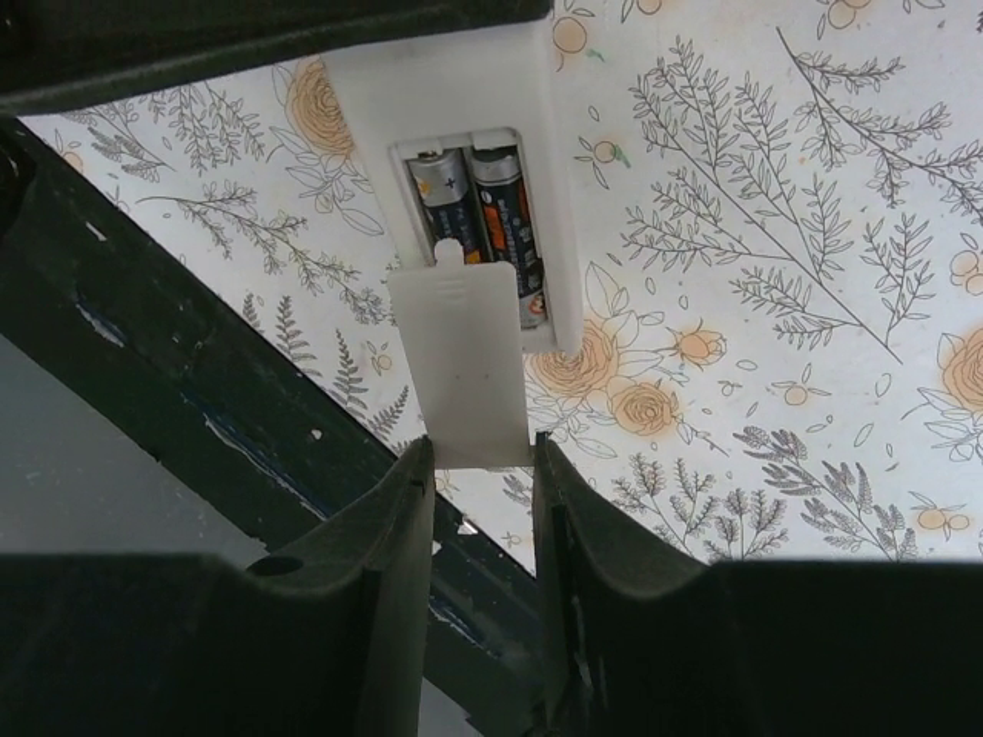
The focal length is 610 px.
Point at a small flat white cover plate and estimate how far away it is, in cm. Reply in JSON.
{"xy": [461, 363], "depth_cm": 12.7}
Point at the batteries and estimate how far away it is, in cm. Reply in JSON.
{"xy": [496, 215], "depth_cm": 11.6}
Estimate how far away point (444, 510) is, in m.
0.332
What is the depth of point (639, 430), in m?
0.282
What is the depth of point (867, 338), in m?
0.242
